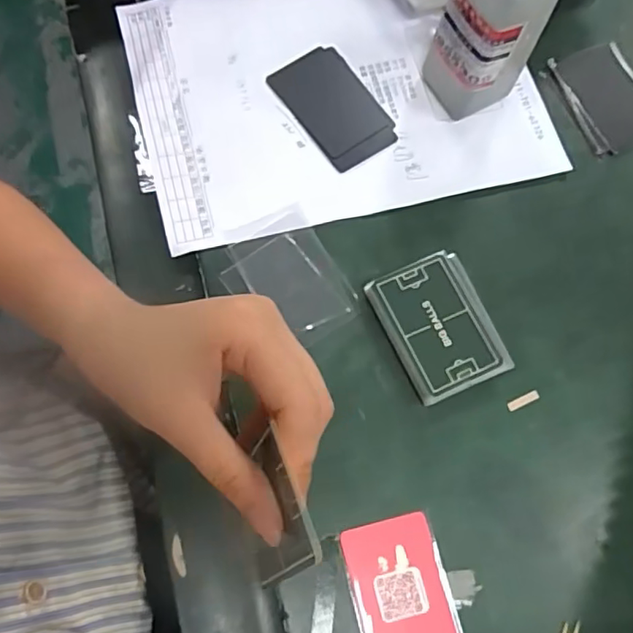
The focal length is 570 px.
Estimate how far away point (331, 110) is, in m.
0.420
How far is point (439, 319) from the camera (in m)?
0.362
